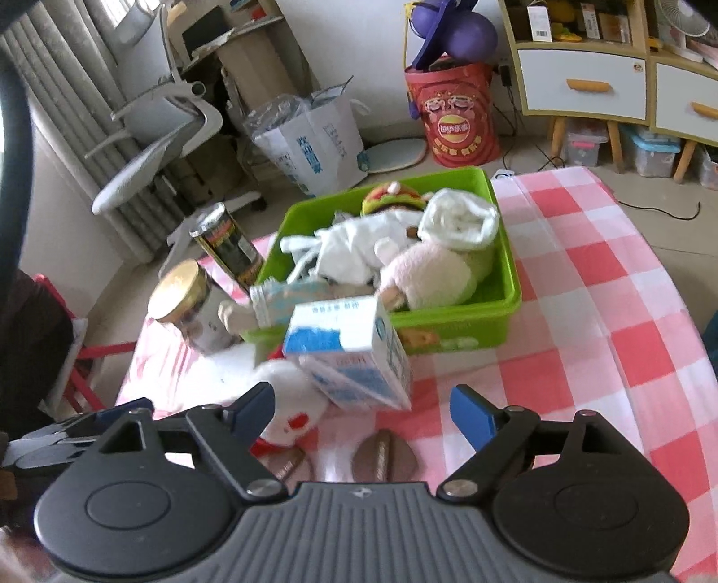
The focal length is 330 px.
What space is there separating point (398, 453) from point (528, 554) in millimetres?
216

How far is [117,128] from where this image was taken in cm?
107.1

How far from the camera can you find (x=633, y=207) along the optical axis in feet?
2.121

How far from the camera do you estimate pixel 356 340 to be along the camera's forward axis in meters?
0.197

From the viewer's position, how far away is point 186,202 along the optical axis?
1.171 meters

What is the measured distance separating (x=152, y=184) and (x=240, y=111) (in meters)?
0.506

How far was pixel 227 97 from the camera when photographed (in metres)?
0.981

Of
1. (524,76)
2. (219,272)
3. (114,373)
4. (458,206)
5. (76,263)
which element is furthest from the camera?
(76,263)

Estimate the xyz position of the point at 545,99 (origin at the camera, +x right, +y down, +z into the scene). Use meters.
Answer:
(0.486, -0.562, 0.656)

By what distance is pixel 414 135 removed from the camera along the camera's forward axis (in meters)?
1.198

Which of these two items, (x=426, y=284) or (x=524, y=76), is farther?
(x=524, y=76)

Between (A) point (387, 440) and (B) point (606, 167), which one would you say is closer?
(A) point (387, 440)

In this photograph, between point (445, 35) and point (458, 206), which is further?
point (445, 35)

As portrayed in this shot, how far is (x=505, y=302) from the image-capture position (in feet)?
0.720

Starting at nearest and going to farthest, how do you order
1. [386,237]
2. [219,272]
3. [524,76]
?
[386,237]
[219,272]
[524,76]

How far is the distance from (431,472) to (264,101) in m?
1.326

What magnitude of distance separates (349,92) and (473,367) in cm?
127.1

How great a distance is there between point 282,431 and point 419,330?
13.3 centimetres

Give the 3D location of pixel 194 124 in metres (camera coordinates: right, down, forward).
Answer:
(-0.581, -0.648, 0.923)

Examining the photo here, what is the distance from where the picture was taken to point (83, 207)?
1191mm

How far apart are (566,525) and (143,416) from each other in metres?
0.103

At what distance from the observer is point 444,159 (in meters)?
1.003

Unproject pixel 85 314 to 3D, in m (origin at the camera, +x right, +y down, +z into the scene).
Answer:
(-1.427, 0.014, 1.299)
